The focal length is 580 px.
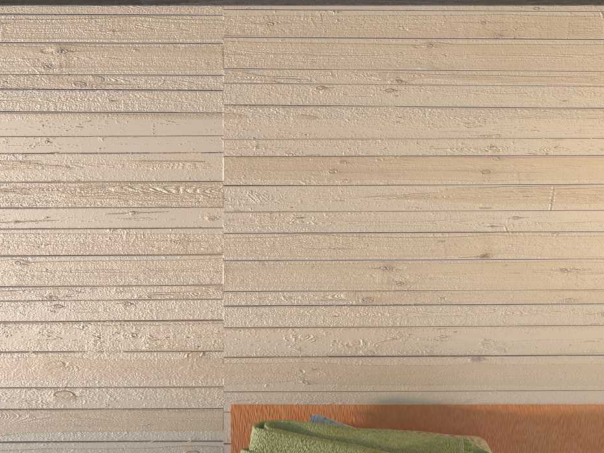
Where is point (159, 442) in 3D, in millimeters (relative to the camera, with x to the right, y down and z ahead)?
(-225, 342, 910)

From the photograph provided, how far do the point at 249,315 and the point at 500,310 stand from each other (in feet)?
1.30

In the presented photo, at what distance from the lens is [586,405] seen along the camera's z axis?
3.00 feet

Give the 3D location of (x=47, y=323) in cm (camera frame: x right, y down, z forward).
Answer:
(-40, 15, 91)

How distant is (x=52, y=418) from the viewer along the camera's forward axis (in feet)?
2.98

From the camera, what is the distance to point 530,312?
91cm

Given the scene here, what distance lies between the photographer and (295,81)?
0.91m

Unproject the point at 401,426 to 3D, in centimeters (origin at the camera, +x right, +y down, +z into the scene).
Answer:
(16, 31, 91)

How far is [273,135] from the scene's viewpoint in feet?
2.98

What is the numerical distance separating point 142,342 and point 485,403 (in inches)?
21.6

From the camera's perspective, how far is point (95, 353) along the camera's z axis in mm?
909

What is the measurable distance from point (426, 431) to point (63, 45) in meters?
0.83

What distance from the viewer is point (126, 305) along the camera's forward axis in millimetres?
909

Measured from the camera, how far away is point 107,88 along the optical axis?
0.91 metres

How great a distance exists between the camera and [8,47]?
2.97 feet

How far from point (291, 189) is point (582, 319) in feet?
1.65

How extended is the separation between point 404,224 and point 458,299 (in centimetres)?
15

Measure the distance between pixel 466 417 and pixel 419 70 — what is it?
0.55 metres
